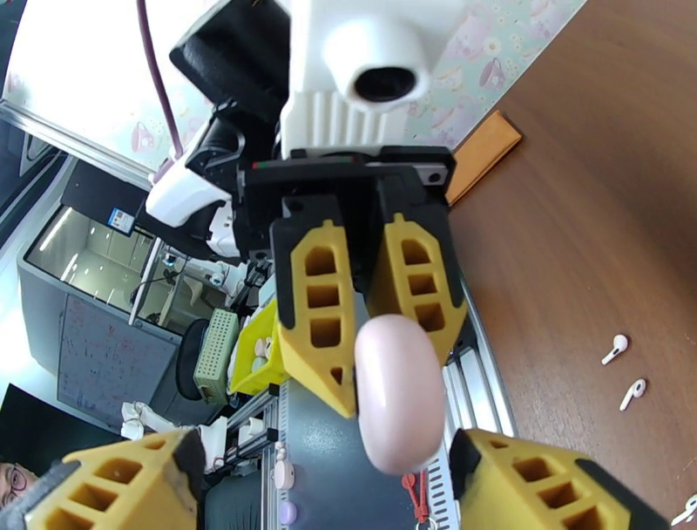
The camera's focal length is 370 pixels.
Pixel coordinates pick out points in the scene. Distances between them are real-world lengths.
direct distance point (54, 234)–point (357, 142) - 290.4 cm
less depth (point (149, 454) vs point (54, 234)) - Point (149, 454)
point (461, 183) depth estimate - 52.7 cm
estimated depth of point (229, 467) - 79.3 cm
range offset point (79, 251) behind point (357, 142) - 261.1 cm
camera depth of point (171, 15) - 46.2 cm
